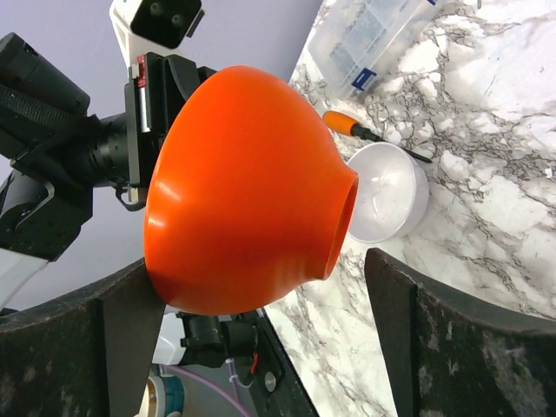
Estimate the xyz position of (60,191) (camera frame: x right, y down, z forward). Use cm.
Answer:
(-17.0, -1.5, 26.1)

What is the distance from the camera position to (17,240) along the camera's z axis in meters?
0.270

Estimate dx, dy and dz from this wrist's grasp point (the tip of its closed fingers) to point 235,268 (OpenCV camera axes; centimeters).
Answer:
(-0.9, 0.0, -3.6)

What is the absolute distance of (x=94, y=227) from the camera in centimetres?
68.9

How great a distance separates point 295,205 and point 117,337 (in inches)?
2.67

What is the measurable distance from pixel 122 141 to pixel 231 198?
0.550ft

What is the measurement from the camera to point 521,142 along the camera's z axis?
0.988 feet

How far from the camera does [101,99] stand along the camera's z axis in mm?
567

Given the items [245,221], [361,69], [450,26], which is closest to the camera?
[245,221]

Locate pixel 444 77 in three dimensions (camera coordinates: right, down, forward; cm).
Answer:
(18.1, -14.7, 37.3)

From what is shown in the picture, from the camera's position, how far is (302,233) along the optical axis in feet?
0.384

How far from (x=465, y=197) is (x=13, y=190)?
0.400m

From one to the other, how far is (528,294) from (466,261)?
5.8 centimetres

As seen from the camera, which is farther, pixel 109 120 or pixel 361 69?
pixel 361 69

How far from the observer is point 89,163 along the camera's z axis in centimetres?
25.2

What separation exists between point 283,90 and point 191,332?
0.476 m

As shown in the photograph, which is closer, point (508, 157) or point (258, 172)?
point (258, 172)

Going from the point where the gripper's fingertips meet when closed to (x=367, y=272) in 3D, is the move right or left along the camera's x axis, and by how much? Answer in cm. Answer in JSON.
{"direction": "right", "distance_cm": 4.2}

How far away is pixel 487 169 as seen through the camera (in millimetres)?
322

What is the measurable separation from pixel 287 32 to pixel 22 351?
0.667 metres

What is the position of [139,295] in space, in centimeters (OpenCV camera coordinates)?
(-4.8, 2.9, 11.5)

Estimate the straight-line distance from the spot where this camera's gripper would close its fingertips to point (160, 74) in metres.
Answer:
0.145

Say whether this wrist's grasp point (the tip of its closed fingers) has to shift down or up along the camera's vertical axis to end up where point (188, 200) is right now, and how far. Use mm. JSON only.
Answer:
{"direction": "up", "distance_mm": 23}

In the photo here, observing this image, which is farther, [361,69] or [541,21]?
[361,69]

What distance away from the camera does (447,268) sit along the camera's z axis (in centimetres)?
34.3

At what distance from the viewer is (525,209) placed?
0.960ft

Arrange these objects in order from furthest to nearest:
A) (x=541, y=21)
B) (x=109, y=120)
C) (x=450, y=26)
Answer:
(x=450, y=26), (x=541, y=21), (x=109, y=120)
